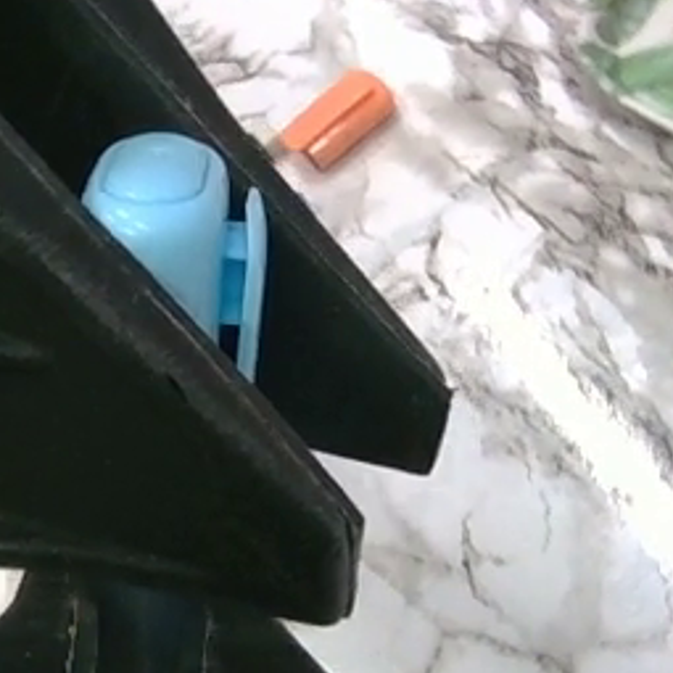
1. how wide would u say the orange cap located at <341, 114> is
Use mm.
It's about 26 mm across.
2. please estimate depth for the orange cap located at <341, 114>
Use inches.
About 15.9 in from the camera.
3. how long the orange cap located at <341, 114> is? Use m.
It's about 0.044 m long.
